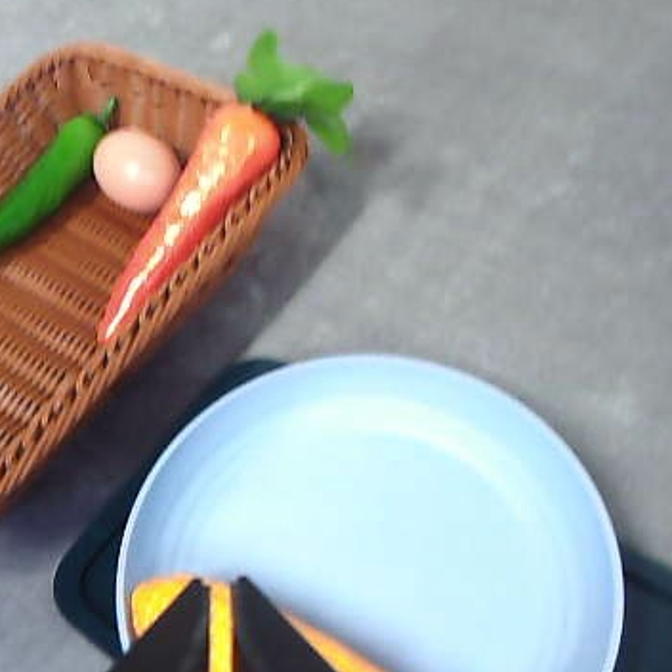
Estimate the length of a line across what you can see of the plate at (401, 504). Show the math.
Actual size ≈ 19.5 cm
Opposite edges: (163, 455), (617, 647)
Apparent size = √((617 − 163)² + (647 − 455)²) = 493 px
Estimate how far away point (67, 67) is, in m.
0.518
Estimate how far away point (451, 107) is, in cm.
52.5
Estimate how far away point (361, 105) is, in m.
0.541
